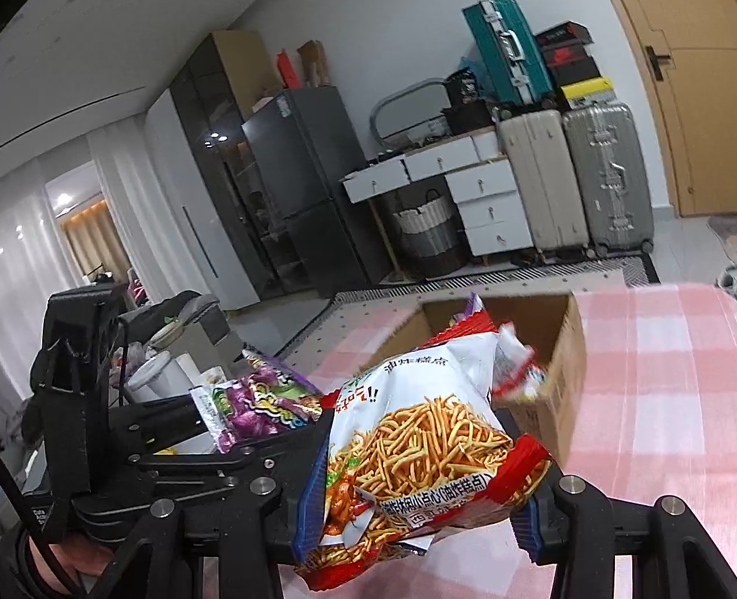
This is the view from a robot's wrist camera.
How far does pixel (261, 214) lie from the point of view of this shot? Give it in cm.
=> I'd estimate 299.8 cm.
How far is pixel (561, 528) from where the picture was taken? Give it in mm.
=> It's roughly 56 mm from the lens.
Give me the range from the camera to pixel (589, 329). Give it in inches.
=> Looks like 17.0 in.
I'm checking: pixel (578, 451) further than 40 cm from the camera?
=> nope
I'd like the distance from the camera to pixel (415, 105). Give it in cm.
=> 224.0 cm or so.
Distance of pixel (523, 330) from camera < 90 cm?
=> yep
